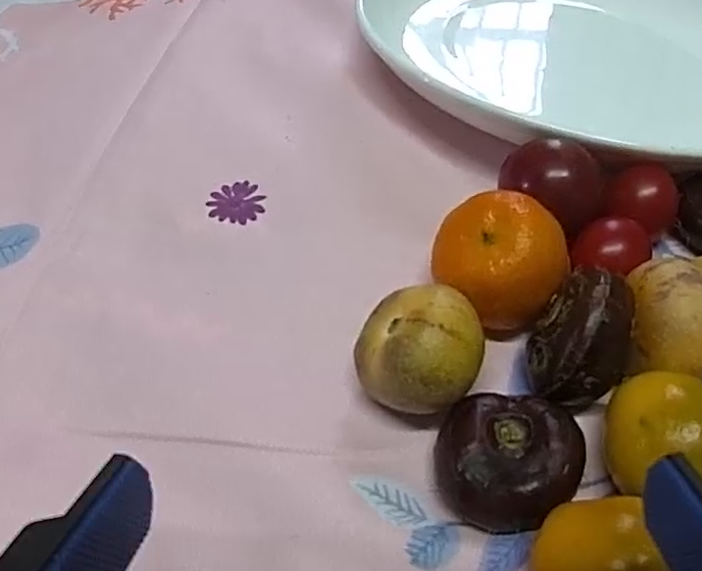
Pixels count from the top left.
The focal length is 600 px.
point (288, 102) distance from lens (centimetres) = 28.9
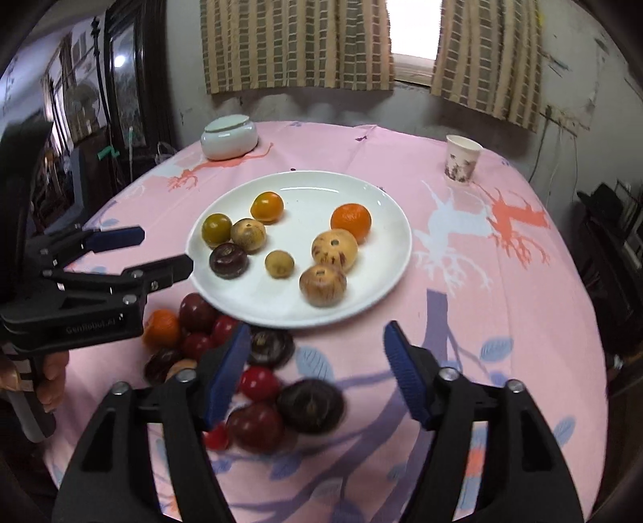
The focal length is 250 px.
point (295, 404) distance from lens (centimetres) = 15.3
